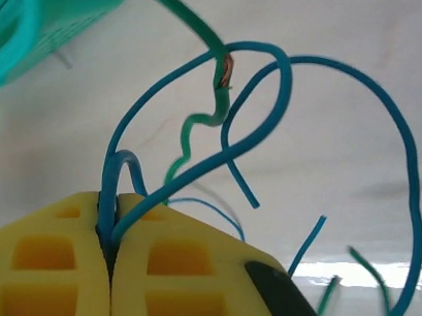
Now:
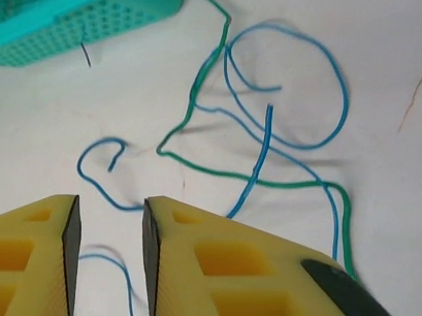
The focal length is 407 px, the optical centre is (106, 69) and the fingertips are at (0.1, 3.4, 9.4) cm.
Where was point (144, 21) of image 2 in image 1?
[99, 16]
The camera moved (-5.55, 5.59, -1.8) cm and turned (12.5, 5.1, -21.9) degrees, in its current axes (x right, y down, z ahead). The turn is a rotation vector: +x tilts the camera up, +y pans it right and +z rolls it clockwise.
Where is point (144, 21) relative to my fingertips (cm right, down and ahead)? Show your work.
Same point in image 1: (99, 16)
Lens distortion: small
Without the rotation = (99, 16) rotated by (-12.5, -5.1, 21.9) degrees = (67, 97)
Shift in x = 67 - 144 = -77 px
Pixels from centre = 67 - 106 = -39 px
Depth = (focal length × move right - pixels from centre × move ahead) / shift = (407 × (-5.55) - (-39) × (-1.8)) / (-77) = (-2258.85 - 70.2) / (-77) = -2329.05 / (-77) = 30.2 cm
Right of the camera = (x - centre x) × depth / focal length = (144 - 106) × 30.2 / 407 = 2.8 cm
Down from the camera = (y - centre y) × depth / focal length = (21 - 69) × 30.2 / 407 = -3.6 cm
From the fingertips = (right, down, depth) - fingertips = (2.8, -3.6, 30.2) - (0.1, 3.4, 9.4) = (2.7, -7.0, 20.8) cm
Between the fingers? no
